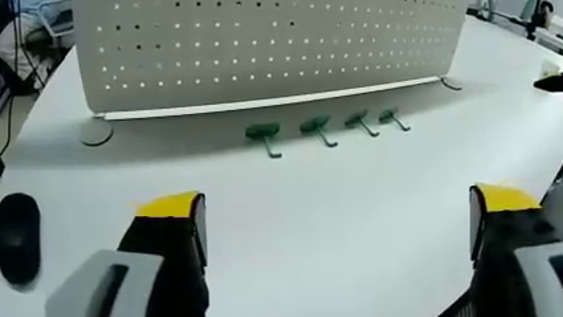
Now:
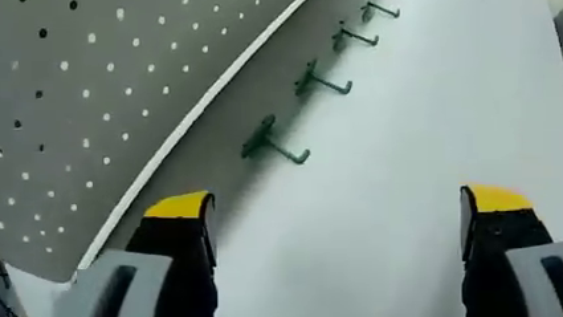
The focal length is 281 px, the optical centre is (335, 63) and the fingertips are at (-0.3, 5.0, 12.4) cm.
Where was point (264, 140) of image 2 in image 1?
[262, 136]
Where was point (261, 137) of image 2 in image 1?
[263, 133]
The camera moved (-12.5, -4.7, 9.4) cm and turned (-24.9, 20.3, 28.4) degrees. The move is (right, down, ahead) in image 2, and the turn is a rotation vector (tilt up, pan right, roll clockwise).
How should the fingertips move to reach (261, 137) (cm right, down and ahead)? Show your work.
Same point in image 1: (263, 133)
Lens distortion: small
Without the rotation = (263, 133) rotated by (24.9, -20.3, -28.4) degrees = (168, 69)
Shift in x = 168 - 261 = -93 px
Pixels from centre = 168 - 335 = -167 px
Depth = (focal length * move right - pixels from centre * move ahead) / shift = (281 * (-12.5) - (-167) * 9.4) / (-93) = (-3512.5 - (-1569.8)) / (-93) = -1942.7 / (-93) = 20.9 cm
Right of the camera: about -5.8 cm
Down from the camera: about 5.8 cm
Offset = (right, down, depth) - fingertips = (-5.8, 5.8, 20.9) - (-0.3, 5.0, 12.4) = (-5.5, 0.8, 8.5) cm
Between the fingers? no
